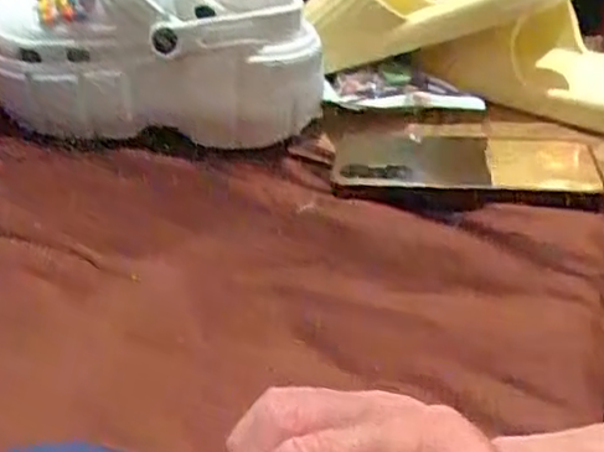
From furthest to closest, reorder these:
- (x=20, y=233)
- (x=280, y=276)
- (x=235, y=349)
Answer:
(x=20, y=233) → (x=280, y=276) → (x=235, y=349)

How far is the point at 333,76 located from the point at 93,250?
0.758 feet

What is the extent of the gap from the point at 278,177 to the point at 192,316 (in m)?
0.137

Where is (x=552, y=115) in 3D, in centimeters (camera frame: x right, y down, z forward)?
(17.7, -7.8, 57.6)

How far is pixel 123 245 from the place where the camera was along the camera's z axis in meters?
0.471

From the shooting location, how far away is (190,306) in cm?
42.6

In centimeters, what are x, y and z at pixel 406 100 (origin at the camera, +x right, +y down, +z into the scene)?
(7.3, -8.8, 57.2)

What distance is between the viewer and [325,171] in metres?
0.526

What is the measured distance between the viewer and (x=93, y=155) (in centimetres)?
56.1

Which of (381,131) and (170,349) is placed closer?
(170,349)

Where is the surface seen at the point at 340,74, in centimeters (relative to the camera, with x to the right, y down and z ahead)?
(2.8, -11.0, 59.5)

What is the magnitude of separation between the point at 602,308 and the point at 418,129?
0.655ft

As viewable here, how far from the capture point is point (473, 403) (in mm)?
362

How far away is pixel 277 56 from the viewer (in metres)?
0.516

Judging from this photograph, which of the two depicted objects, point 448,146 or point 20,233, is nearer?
point 20,233

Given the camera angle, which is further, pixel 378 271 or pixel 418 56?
pixel 418 56

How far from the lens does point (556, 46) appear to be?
24.48 inches

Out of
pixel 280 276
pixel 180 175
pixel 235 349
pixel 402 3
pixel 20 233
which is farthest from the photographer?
pixel 402 3

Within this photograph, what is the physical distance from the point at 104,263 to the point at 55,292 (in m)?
0.032

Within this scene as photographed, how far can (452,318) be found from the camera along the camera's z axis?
40.3 centimetres

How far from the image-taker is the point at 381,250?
1.489ft

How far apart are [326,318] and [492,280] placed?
8.9 cm

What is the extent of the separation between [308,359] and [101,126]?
0.862ft
